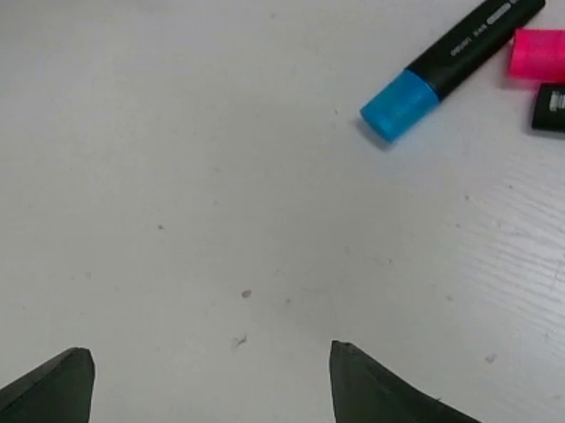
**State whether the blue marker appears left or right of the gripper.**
Right

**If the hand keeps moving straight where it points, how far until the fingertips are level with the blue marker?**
19.1 centimetres

